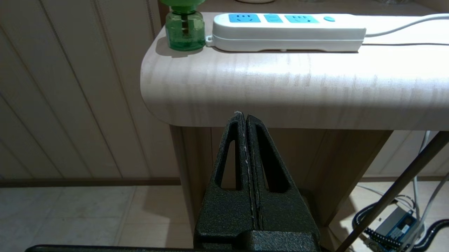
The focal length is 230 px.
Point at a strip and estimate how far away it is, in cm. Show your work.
Position in the image: (288, 31)
Endpoints: (212, 32), (366, 32)
Span in the image = 366 − 212 = 154 px
Physical span ≈ 16.8 cm
Depth = focal length × physical span / span in the image = 230 × 16.8 / 154 = 25.1 cm
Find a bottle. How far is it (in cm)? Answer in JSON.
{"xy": [185, 31], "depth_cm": 25.0}
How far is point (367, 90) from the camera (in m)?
0.235
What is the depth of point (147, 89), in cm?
24.2
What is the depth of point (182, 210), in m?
0.928
